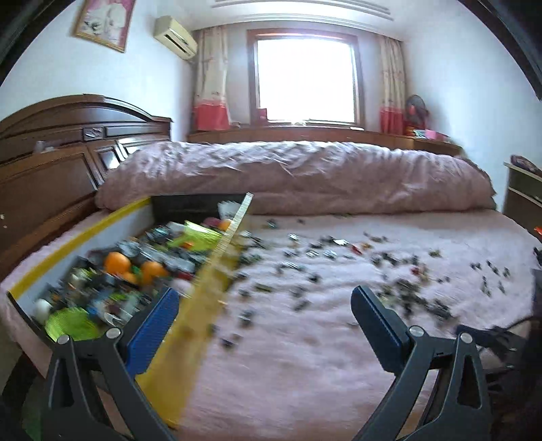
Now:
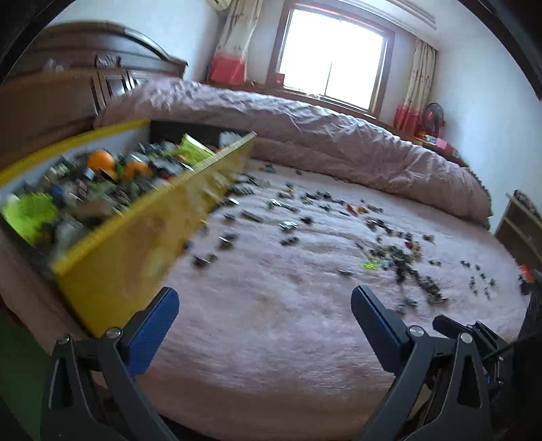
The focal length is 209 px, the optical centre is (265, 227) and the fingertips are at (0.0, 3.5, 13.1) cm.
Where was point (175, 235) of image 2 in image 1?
[202, 323]
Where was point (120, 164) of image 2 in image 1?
[135, 265]
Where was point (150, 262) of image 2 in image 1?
[187, 354]
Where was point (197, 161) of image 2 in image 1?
[205, 246]
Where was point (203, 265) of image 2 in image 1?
[230, 345]
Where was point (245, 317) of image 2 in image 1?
[272, 383]
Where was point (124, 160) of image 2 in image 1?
[137, 260]
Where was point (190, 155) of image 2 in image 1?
[196, 240]
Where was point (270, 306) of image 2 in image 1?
[292, 370]
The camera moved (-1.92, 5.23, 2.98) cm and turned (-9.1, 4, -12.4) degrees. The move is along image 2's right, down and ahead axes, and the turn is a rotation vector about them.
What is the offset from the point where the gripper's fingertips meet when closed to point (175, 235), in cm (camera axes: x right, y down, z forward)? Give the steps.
Same point in image 1: (202, 323)
Lens distortion: too large to triangulate
Depth ≈ 18.2 cm
Right of the camera ≈ -8.4 cm
Down from the camera ≈ 0.8 cm
From the fingertips = (right, down, depth) - fingertips = (-8.4, 0.8, 18.2) - (0.0, 3.5, 13.1) = (-8.4, -2.7, 5.1) cm
Is that point where the fingertips would close? no
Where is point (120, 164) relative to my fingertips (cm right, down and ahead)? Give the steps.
Same point in image 1: (135, 265)
Lens distortion: too large to triangulate
Depth ≈ 21.4 cm
Right of the camera ≈ -18.9 cm
Down from the camera ≈ -8.2 cm
From the fingertips = (right, down, depth) - fingertips = (-18.9, -8.2, 21.4) - (0.0, 3.5, 13.1) = (-18.9, -11.7, 8.3) cm
Is that point where the fingertips would close? no
